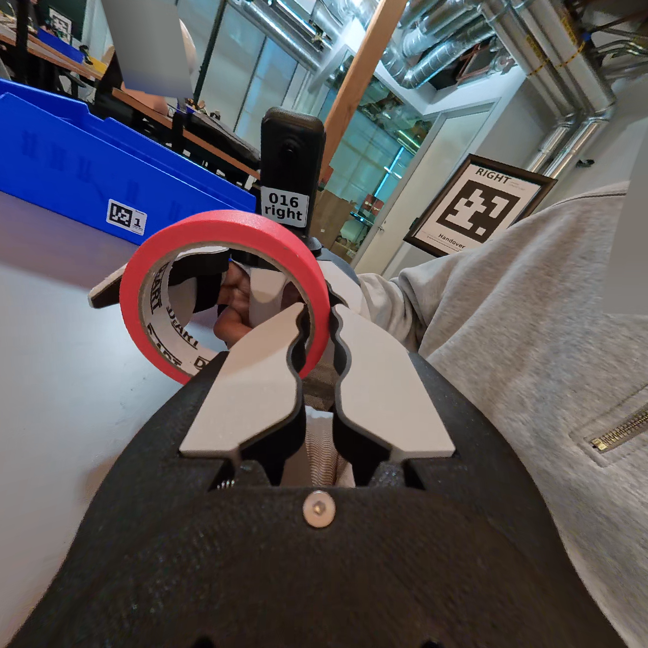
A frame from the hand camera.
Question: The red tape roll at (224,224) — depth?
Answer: roughly 10.8 cm

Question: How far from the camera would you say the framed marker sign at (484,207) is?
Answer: roughly 76.1 cm

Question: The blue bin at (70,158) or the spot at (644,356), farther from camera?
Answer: the blue bin at (70,158)

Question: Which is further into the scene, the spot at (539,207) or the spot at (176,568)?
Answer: the spot at (539,207)

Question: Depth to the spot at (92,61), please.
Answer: roughly 332.2 cm

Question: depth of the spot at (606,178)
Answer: roughly 223.4 cm

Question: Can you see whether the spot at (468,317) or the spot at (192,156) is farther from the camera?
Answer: the spot at (192,156)

